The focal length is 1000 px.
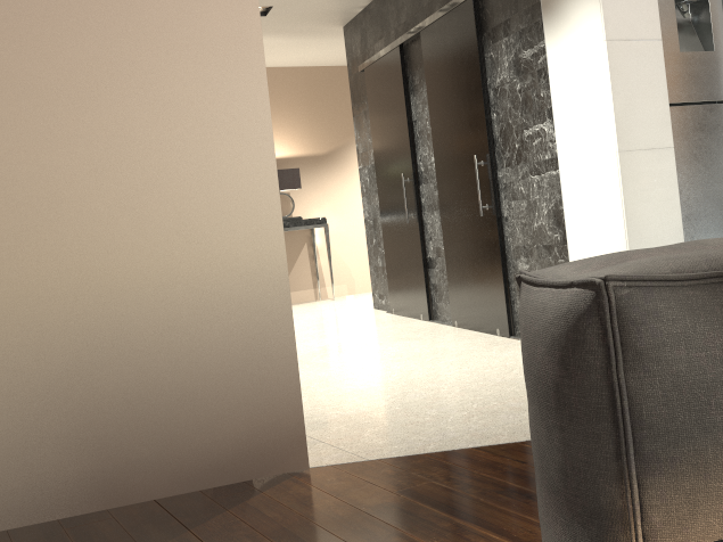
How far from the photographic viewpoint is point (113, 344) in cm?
320

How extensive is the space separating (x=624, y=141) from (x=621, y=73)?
1.03ft

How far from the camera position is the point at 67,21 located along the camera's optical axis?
124 inches

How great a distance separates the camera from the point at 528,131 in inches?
208

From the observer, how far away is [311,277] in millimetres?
10918

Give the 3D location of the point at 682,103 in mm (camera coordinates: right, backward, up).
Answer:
(1513, -4553, 793)

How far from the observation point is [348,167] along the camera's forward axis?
36.3 ft

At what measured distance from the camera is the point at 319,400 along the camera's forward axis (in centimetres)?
460

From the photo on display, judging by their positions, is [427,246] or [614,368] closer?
[614,368]

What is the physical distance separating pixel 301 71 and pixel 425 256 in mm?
4261

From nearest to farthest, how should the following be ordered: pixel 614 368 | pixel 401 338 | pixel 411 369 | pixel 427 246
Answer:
pixel 614 368, pixel 411 369, pixel 401 338, pixel 427 246

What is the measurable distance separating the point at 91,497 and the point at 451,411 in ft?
4.41

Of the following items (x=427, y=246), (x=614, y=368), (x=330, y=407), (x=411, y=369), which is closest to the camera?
(x=614, y=368)

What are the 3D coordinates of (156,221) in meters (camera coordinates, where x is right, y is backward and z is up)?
(-0.62, -3.22, 0.16)

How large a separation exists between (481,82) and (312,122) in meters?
5.33

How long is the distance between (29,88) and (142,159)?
374 millimetres

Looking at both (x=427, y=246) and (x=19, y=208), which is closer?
(x=19, y=208)

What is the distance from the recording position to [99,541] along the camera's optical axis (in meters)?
2.88

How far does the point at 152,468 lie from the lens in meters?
3.24

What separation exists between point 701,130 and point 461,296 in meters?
2.35

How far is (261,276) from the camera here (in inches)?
130

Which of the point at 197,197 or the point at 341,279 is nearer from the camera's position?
the point at 197,197

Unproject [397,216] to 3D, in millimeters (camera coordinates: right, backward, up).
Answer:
(280, -7757, 415)
